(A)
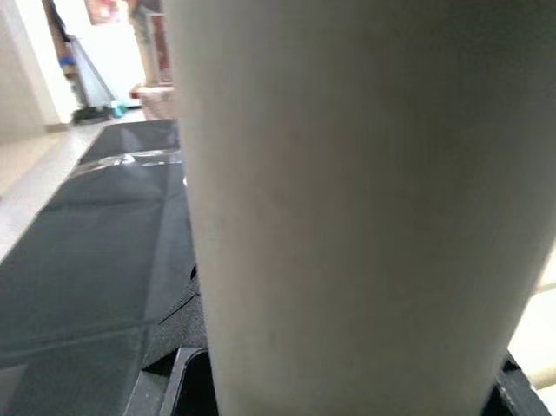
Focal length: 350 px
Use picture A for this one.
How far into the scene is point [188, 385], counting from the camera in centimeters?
Maybe 6.2 cm.
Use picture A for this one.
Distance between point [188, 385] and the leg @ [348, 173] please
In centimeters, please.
~4.8 cm
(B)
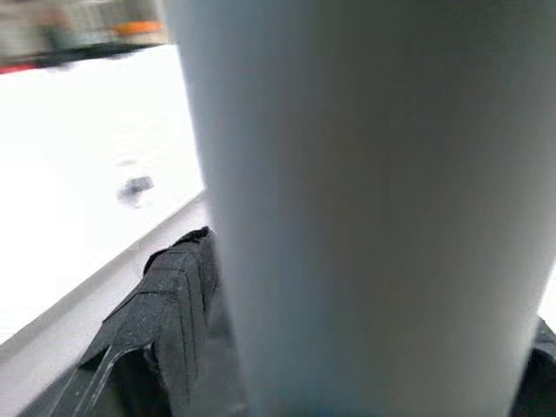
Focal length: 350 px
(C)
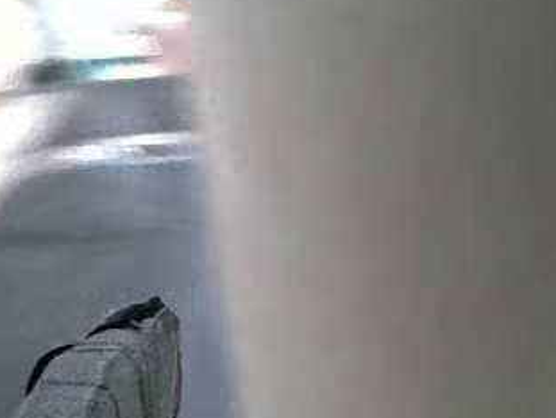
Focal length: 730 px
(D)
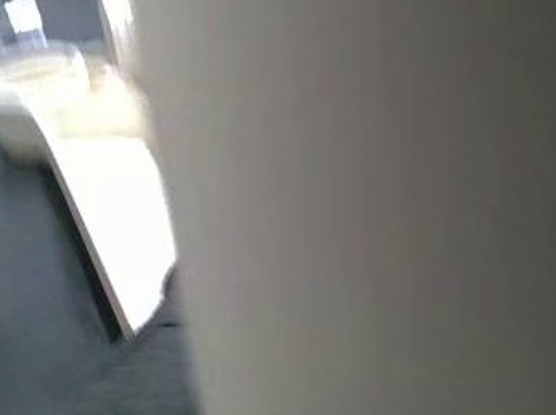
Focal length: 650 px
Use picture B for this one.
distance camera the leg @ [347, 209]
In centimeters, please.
Approximately 4.9 cm.
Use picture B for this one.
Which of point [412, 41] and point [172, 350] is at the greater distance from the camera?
Point [172, 350] is farther.
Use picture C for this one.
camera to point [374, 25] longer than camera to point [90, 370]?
no
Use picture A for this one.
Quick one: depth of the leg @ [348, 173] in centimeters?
It's roughly 4.0 cm from the lens.
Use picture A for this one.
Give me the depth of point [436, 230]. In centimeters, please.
The camera is 4.3 cm from point [436, 230].
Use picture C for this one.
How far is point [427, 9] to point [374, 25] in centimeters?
approx 0.4 cm
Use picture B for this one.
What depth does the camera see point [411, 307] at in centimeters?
It's about 5.5 cm away.
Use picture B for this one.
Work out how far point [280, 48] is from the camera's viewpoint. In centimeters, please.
That's 4.4 cm.
